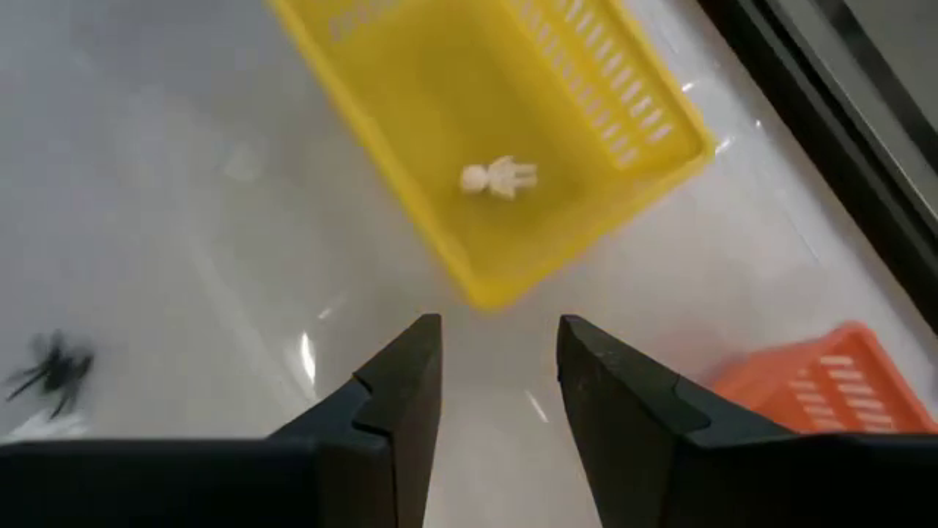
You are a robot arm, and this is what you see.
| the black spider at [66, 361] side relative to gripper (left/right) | left |
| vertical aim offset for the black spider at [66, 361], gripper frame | down by 5.4 centimetres |
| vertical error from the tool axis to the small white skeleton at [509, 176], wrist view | up by 1.6 centimetres |
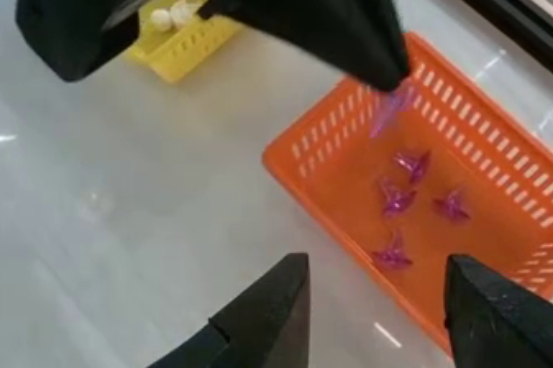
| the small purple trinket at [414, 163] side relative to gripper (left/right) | right |
